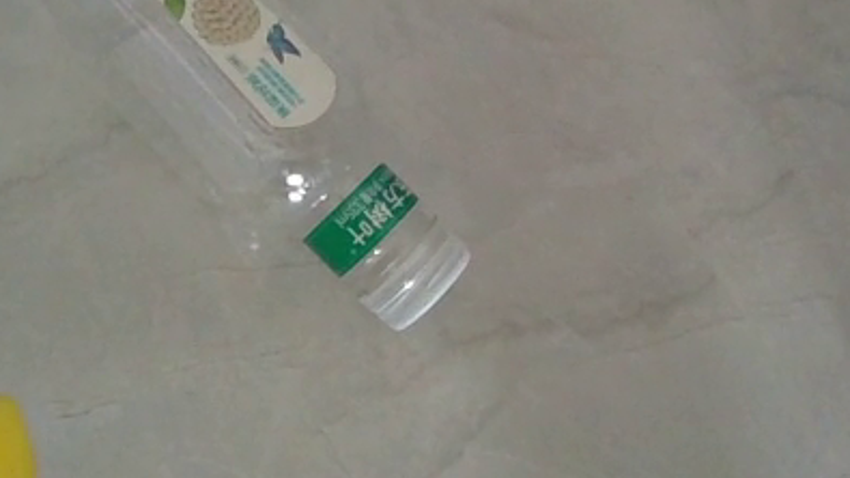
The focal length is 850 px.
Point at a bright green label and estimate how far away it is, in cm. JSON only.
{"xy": [375, 207], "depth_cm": 28.7}
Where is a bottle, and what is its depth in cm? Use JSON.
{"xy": [216, 78], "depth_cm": 27.1}
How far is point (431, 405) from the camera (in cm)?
31.6
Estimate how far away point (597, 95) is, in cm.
42.6
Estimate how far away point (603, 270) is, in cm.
38.0
